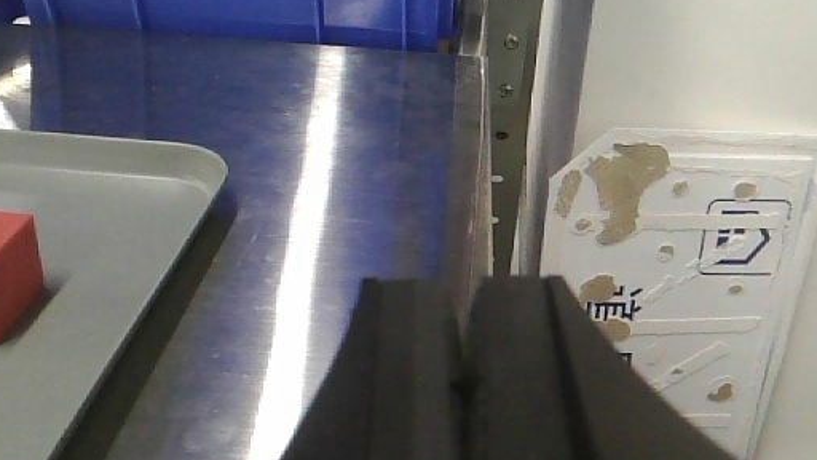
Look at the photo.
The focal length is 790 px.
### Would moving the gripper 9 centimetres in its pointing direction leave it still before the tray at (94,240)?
yes

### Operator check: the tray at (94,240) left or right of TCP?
left

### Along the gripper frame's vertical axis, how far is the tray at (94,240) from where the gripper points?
10.1 centimetres down

